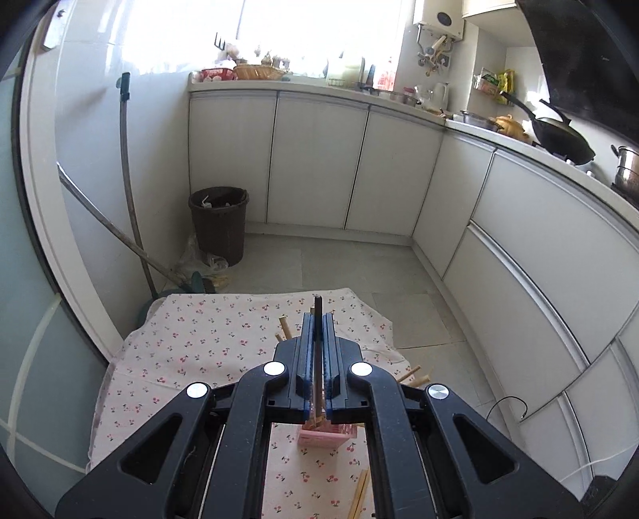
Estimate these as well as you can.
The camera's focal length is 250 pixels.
### Find how much deeper the mop handle near (127, 179) is than the holder near (321, 436) in this image.
Around 0.180 meters deeper.

### What depth does the camera see the dark bin near (218, 223) at?
Close to 0.882 meters.

### Which object, pixel (177, 107) or pixel (223, 319), has more distance to the camera?
Pixel (177, 107) is the farther one.

### Depth to pixel (399, 106), please.
About 0.904 meters from the camera.

### Calculate the distance from pixel (473, 109) to the dark bin near (218, 223).
My estimate is 1.561 meters.

### Tell me the distance from the camera to pixel (444, 227).
Maybe 1.037 meters.

### At what distance from the camera does pixel (473, 109) appear?
About 1.077 meters.

